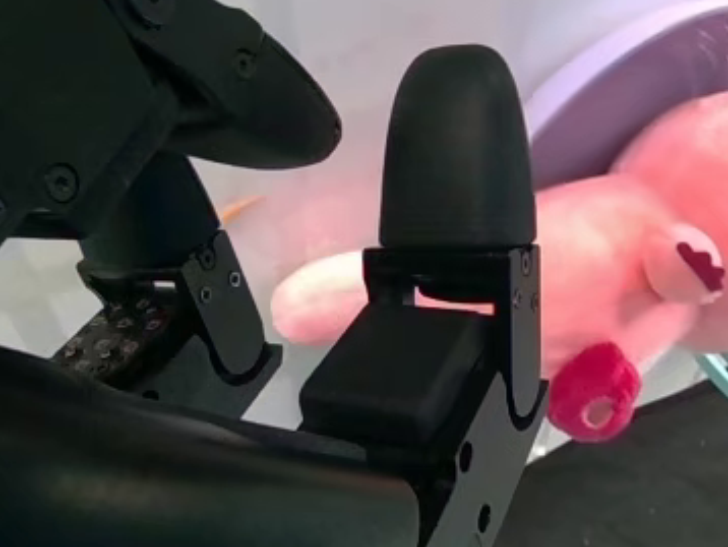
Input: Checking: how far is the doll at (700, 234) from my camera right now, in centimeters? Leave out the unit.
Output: 26.8
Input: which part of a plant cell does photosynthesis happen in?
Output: the chloroplasts
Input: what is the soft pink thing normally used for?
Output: it's a stuffed toy for playing with or cuddling.
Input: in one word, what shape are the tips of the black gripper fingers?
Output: rounded
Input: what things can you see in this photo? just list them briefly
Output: black robot gripper, pink plush toy, curved purple object
